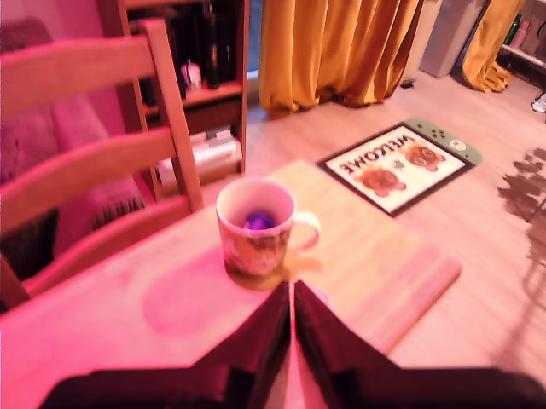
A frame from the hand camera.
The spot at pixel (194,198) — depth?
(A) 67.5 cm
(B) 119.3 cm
(A)
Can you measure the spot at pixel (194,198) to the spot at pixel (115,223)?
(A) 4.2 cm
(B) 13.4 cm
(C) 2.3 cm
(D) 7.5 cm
(B)
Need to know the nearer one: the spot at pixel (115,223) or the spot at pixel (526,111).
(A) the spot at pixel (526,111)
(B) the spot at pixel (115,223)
(B)
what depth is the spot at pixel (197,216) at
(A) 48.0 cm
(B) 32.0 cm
(A)
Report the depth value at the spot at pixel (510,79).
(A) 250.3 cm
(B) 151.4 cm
(A)
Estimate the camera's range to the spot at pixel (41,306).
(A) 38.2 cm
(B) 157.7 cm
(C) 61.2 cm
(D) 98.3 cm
(A)
